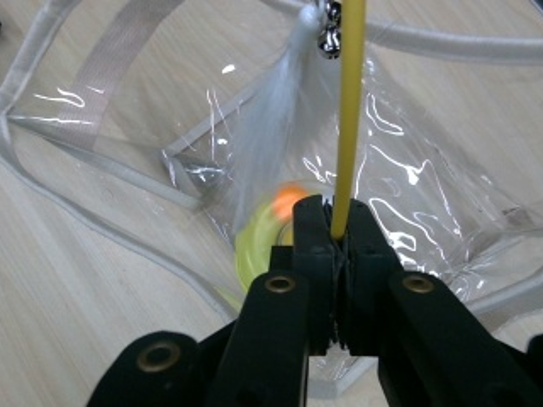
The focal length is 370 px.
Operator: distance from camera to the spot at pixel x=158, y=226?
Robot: 12.6 in
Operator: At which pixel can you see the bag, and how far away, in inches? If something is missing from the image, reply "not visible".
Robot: x=146, y=128, 12.9 in
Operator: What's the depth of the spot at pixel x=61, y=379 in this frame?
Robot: 12.0 in
